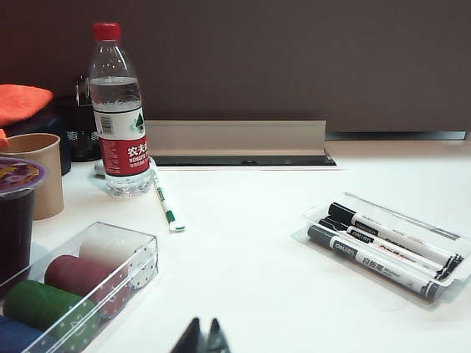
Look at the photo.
lateral offset of the markers from the gripper fingers? [millimeters]
157 millimetres to the right
Say how far the tool tip is from the packaging box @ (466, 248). [millimeters]
371 millimetres
The paper cup sideways from the fingers: how far? [millimeters]
171 millimetres to the left
Estimate the left/right move needed to align the gripper with the green-and-white pen. [millimeters]
95 millimetres to the left
how far till the fingertips are even with the green-and-white pen
[millimeters]
363 millimetres
